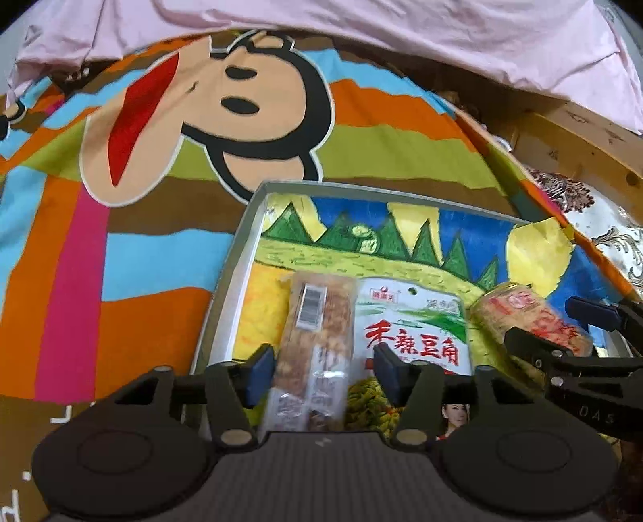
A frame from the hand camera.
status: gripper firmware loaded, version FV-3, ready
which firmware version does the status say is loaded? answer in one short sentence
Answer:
the loaded firmware version is FV-3.
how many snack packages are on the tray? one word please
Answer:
three
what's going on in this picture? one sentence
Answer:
black grippers reach toward a colorful tray of packaged snacks sitting on a striped blanket with a cartoon face on it.
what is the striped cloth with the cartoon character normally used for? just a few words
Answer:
keeping warm in bed
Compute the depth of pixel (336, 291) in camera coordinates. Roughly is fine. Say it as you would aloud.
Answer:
eighteen centimetres
